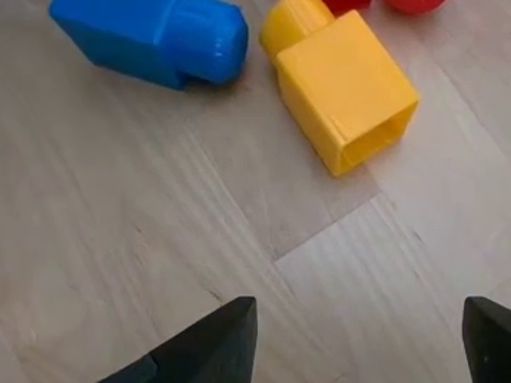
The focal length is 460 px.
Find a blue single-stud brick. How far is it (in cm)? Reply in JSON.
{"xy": [156, 32], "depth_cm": 14.8}
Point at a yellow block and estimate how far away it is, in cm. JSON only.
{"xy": [349, 96], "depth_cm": 14.4}
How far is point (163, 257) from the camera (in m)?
0.166
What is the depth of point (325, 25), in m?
0.148
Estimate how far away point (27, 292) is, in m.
0.163
